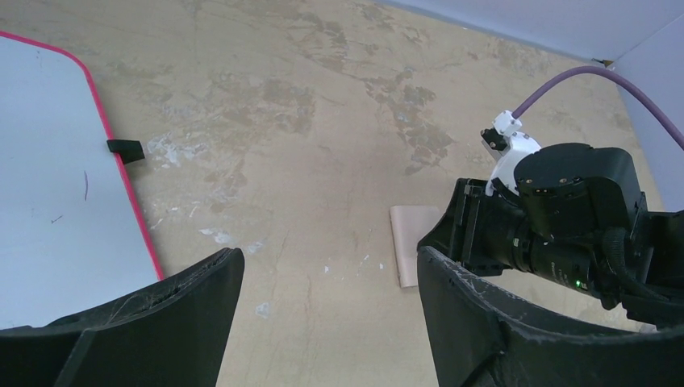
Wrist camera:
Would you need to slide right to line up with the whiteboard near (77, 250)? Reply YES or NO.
NO
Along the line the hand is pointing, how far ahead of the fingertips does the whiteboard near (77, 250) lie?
2.9 inches along the approach axis.
